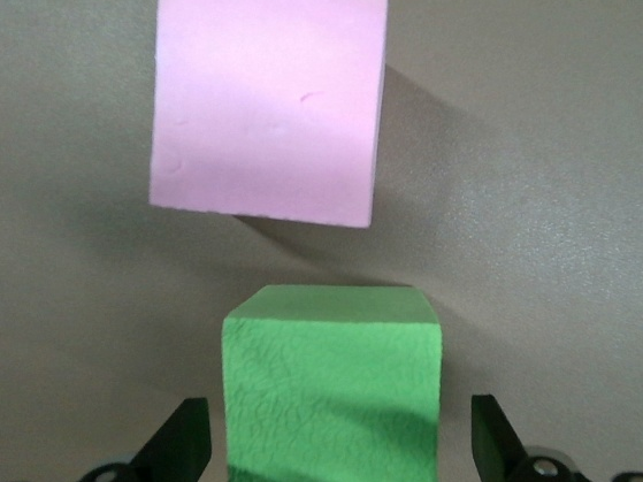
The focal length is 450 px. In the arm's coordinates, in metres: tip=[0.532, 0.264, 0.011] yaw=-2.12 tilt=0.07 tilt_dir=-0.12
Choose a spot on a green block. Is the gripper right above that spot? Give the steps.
Green block: pixel (335, 405)
Spot straight below the gripper: (341, 402)
Gap right in the picture ~ 0.002 m
Gap up in the picture ~ 0.019 m
Picture right, in the arm's axes = (cos(yaw), sin(yaw)) = (cos(-2.12), sin(-2.12)) = (-0.522, -0.853)
Picture up, in the arm's axes = (-sin(yaw), cos(yaw)) = (0.853, -0.522)
Move = gap right * picture right + gap up * picture up = 0.002 * (-0.522, -0.853) + 0.019 * (0.853, -0.522) = (0.015, -0.012) m
Target = tip + move = (0.532, 0.264) + (0.015, -0.012) = (0.547, 0.252) m
Length of the move = sqrt(0.015**2 + (-0.012)**2) = 0.019 m
Lined up (within 0.02 m)? 0.019 < 0.02, so yes
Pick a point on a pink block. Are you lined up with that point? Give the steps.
Pink block: pixel (272, 106)
Spot straight below the gripper: (341, 402)
Gap right in the picture ~ -0.013 m
Gap up in the picture ~ 0.098 m
Picture right, in the arm's axes = (cos(yaw), sin(yaw)) = (cos(-2.12), sin(-2.12)) = (-0.522, -0.853)
Picture up, in the arm's axes = (-sin(yaw), cos(yaw)) = (0.853, -0.522)
Move = gap right * picture right + gap up * picture up = -0.013 * (-0.522, -0.853) + 0.098 * (0.853, -0.522) = (0.090, -0.040) m
Target = tip + move = (0.532, 0.264) + (0.090, -0.040) = (0.622, 0.224) m
Length of the move = sqrt(0.090**2 + (-0.040)**2) = 0.098 m
Lined up (within 0.02 m)? 0.098 >= 0.02, so no
